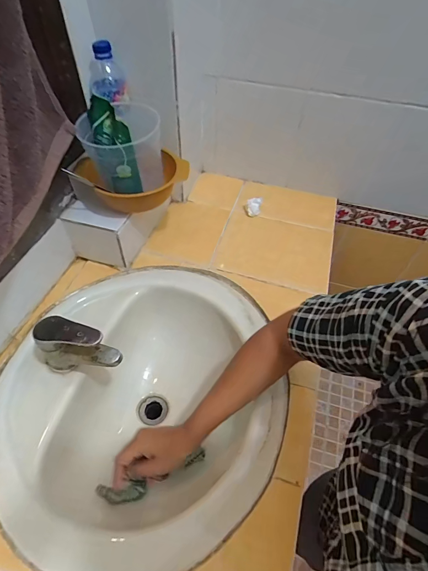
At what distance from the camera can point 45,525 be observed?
41.6 cm

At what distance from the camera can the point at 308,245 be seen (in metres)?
0.759

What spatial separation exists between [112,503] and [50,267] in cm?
46.7

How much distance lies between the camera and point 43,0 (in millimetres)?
449

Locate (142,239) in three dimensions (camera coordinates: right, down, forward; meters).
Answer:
(-0.178, -0.114, 0.814)

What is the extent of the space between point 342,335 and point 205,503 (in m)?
0.314

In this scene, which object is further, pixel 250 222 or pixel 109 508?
pixel 250 222

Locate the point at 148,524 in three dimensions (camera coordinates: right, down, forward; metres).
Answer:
(-0.089, 0.324, 0.446)

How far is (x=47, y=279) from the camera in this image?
69.8 cm

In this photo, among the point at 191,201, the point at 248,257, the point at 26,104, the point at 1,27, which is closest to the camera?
the point at 1,27

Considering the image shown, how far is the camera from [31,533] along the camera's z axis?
409 millimetres

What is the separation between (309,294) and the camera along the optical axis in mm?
672

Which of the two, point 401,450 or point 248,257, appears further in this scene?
point 248,257

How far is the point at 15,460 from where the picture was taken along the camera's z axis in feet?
1.534

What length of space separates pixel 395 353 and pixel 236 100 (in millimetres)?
736

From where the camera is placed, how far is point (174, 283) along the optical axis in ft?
2.215

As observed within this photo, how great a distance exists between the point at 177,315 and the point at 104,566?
1.326 feet

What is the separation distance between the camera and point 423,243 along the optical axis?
2.883 ft

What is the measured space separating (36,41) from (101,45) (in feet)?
0.491

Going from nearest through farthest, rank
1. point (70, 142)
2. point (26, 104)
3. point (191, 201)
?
point (26, 104), point (70, 142), point (191, 201)

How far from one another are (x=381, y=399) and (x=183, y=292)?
1.463 feet

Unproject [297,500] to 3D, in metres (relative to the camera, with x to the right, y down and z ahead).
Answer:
(0.112, 0.290, 0.445)
